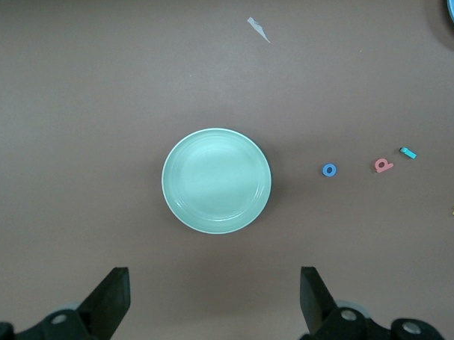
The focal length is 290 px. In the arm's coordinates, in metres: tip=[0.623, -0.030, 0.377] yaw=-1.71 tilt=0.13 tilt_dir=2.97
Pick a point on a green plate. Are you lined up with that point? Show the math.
Green plate: pixel (215, 172)
Where the gripper would land: (229, 153)
Gap right in the image: about -0.025 m
Gap up in the image: about -0.035 m
Image right, in the arm's axes = (cos(yaw), sin(yaw)) = (cos(-1.71), sin(-1.71)) = (-0.139, -0.990)
Image up, in the arm's axes = (-sin(yaw), cos(yaw)) = (0.990, -0.139)
Move = gap right * image right + gap up * image up = -0.025 * (-0.139, -0.990) + (-0.035) * (0.990, -0.139) = (-0.031, 0.030) m
Target = tip + move = (0.623, -0.030) + (-0.031, 0.030) = (0.592, 0.000) m
Length of the move = sqrt((-0.031)^2 + 0.030^2) = 0.043 m
Lined up (within 0.02 m)? 0.043 >= 0.02, so no
